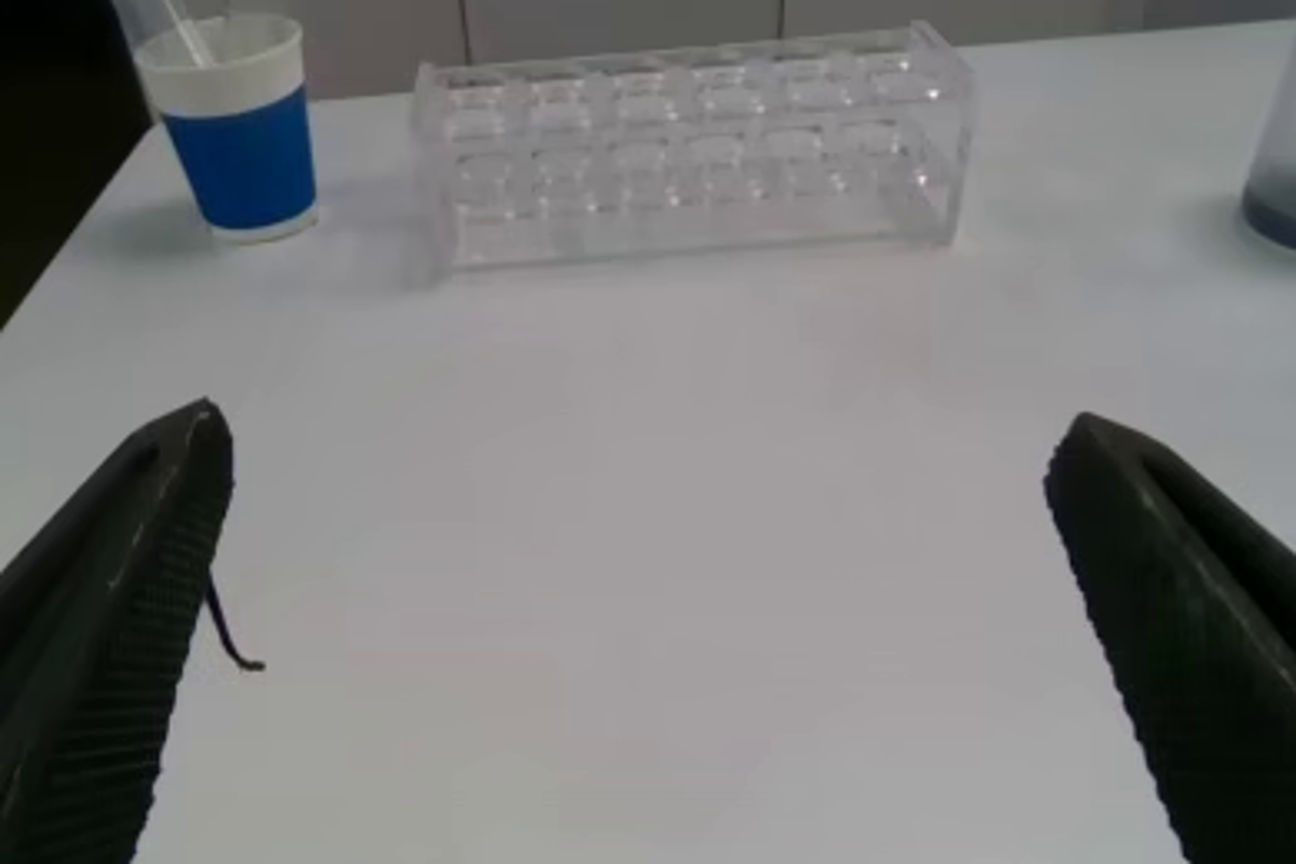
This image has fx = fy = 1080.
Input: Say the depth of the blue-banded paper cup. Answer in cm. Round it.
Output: 49 cm
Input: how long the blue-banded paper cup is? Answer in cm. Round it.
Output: 11 cm
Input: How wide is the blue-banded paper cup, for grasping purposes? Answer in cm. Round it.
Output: 6 cm
